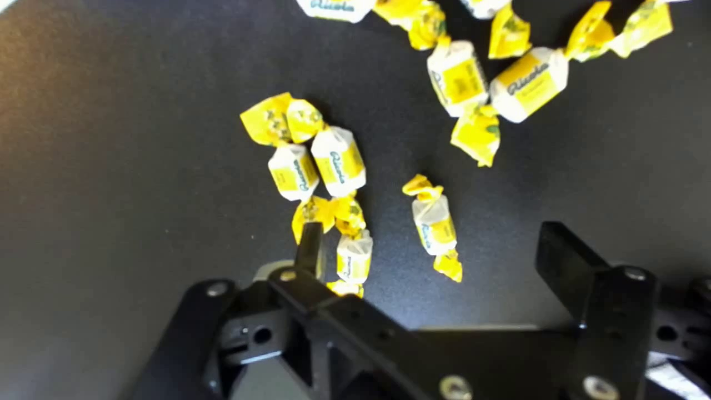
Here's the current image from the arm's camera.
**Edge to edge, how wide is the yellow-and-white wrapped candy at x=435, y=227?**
Approx. 15 millimeters.

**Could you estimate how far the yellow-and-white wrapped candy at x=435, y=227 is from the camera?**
Approx. 168 millimeters.

